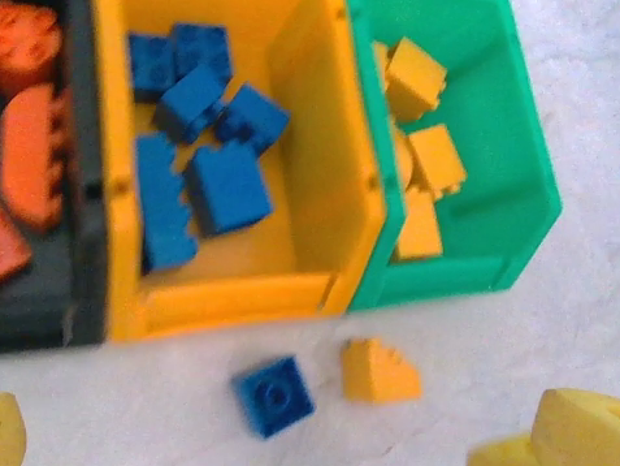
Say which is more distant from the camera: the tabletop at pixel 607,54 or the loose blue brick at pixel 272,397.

the tabletop

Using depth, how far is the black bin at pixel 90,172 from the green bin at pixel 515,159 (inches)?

9.4 inches

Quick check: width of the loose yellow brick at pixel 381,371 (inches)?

1.7 inches

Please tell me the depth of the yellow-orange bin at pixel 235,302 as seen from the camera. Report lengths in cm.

23.6 centimeters

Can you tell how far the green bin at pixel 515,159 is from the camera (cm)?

29.9 centimeters

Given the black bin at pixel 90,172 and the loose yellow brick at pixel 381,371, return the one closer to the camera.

the black bin

